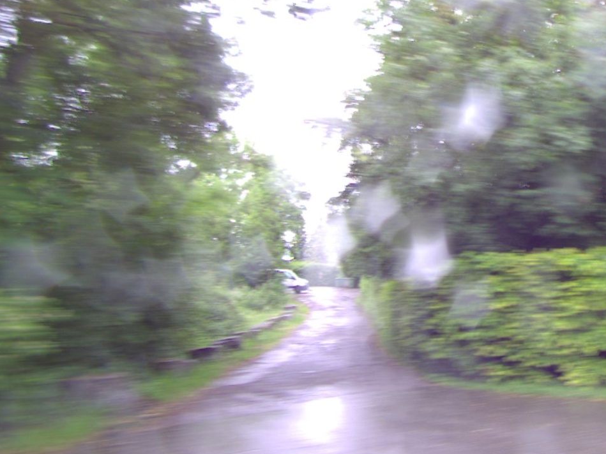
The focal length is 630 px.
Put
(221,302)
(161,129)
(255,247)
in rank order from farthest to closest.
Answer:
(255,247)
(221,302)
(161,129)

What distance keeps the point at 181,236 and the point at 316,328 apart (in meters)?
11.1

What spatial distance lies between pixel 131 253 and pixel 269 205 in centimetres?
3231

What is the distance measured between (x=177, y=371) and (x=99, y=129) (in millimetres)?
4117

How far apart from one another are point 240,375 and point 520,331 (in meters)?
5.81

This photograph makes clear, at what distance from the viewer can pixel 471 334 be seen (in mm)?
10172

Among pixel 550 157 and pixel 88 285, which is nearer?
pixel 550 157

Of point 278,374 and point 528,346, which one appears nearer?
point 528,346

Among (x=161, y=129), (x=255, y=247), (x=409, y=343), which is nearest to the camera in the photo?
(x=161, y=129)

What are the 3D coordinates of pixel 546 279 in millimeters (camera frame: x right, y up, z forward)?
(3905, -803, 9623)

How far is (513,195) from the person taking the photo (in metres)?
10.8

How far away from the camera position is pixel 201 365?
1304 centimetres

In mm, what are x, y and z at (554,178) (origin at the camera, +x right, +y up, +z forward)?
(4215, 806, 10097)

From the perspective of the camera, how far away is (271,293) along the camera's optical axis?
151ft

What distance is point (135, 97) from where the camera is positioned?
980cm

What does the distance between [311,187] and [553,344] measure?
46.6m

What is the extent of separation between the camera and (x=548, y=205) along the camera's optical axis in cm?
966

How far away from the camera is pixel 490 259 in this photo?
1009 centimetres

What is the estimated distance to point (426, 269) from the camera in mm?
12209

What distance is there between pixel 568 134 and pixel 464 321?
11.1ft

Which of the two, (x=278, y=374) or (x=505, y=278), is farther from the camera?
(x=278, y=374)

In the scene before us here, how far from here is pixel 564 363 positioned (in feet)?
29.6

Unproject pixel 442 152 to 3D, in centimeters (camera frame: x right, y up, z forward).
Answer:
(288, 149, 1285)
